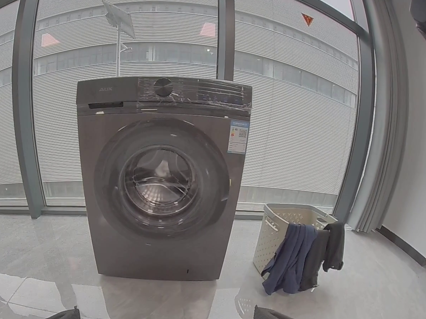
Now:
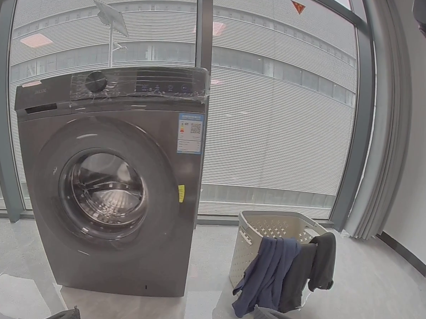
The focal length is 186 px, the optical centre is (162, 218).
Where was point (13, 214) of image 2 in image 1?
[35, 210]
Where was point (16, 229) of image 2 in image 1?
[37, 225]
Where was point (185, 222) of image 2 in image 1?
[229, 212]
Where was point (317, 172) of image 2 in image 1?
[322, 171]
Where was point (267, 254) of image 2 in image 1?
[292, 237]
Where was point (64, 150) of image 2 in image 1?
[127, 145]
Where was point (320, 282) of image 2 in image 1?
[332, 263]
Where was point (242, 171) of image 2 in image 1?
[256, 169]
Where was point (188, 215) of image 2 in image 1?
[232, 206]
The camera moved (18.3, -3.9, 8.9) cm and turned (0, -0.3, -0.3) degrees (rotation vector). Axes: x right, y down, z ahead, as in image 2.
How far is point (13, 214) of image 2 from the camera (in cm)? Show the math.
Match in image 1: (35, 210)
Lens distortion: too large to triangulate
Depth by eye ≈ 129.2 cm
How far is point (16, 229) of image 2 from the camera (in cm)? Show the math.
Match in image 1: (37, 225)
Lens distortion: too large to triangulate
Depth by eye ≈ 122.1 cm
